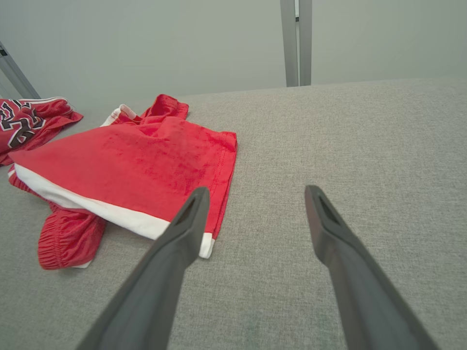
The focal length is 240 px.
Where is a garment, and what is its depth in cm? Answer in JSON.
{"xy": [121, 171], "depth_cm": 22.7}
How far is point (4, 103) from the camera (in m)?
0.428
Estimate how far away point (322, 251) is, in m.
0.084
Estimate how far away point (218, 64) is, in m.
0.726
